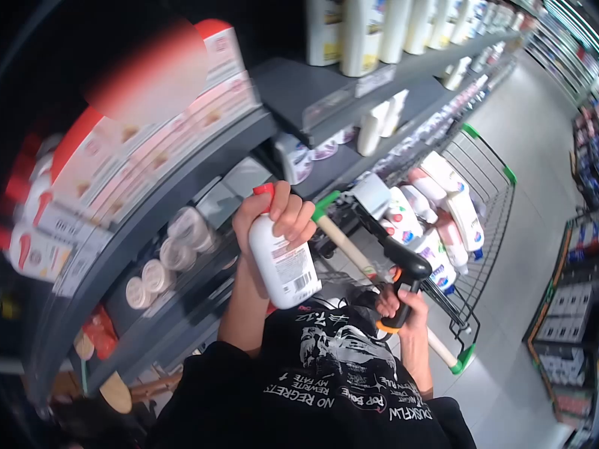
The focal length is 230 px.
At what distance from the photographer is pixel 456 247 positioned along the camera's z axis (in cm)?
63.7

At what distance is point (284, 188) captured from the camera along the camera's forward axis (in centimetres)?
25.6

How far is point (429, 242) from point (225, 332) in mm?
609

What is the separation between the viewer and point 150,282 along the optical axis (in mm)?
386

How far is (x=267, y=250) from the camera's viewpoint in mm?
250

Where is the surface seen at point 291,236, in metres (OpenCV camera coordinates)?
(-0.009, 0.013, 0.259)

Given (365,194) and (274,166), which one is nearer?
(365,194)

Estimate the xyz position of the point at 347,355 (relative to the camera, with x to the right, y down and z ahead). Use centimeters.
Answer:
(7.2, 20.3, 30.7)

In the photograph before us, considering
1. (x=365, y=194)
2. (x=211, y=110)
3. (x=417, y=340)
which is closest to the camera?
(x=211, y=110)

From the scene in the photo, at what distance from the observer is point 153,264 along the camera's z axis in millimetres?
395

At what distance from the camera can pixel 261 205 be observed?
0.239 meters

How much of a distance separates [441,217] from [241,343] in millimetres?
752

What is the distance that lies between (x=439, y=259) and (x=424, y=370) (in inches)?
15.82

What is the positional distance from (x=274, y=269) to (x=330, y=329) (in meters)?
0.207

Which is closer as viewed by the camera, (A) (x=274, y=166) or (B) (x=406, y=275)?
(B) (x=406, y=275)

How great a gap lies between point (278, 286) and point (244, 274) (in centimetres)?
6.7

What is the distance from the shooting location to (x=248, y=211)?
24.3 cm

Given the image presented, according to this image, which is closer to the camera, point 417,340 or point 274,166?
point 417,340

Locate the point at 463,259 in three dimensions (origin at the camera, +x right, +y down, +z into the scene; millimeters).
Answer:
(556, 119, 632)

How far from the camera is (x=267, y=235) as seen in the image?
24.9 cm

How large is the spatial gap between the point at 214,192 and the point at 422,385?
1.779 feet

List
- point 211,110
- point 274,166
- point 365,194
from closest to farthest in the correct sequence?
point 211,110
point 365,194
point 274,166

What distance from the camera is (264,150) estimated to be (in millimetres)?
694
